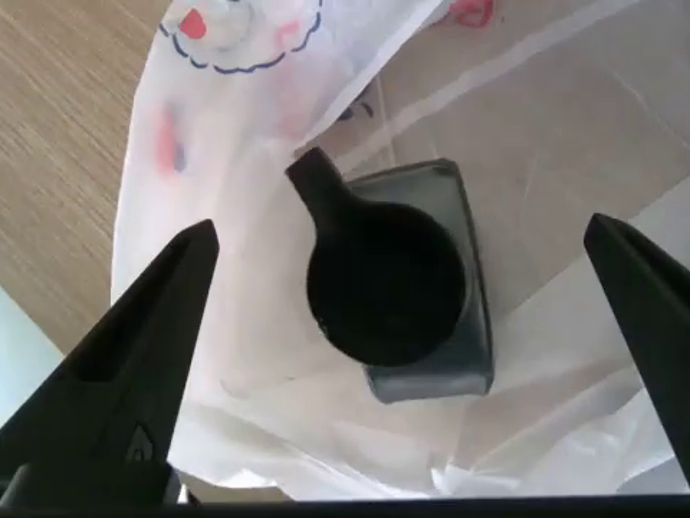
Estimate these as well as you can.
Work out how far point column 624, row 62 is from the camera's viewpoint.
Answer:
Around 19.5 centimeters
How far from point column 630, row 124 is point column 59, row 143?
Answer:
Around 29.6 centimeters
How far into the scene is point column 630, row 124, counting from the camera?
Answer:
Around 19.2 centimeters
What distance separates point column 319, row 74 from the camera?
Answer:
Around 18.3 centimeters
